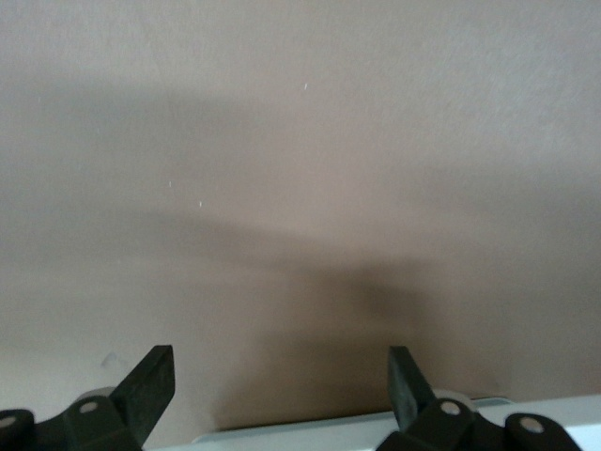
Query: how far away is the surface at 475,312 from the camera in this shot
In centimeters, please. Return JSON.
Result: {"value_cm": 28.3}
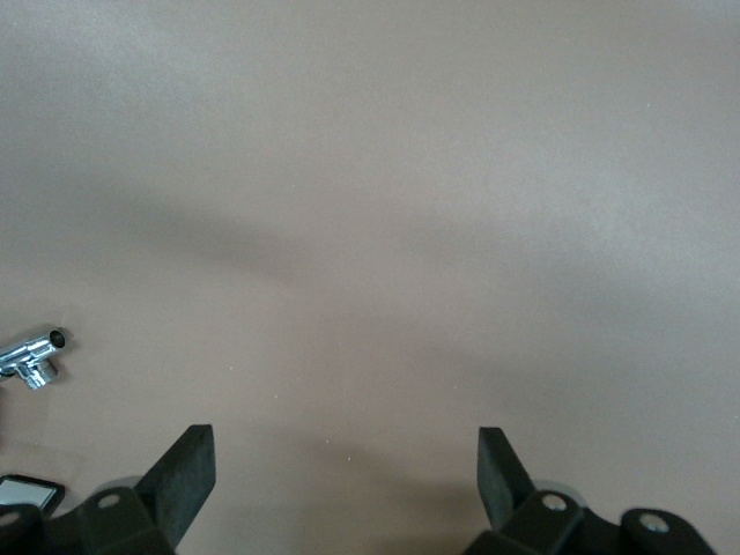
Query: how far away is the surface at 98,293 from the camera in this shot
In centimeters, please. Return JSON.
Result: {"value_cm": 33.1}
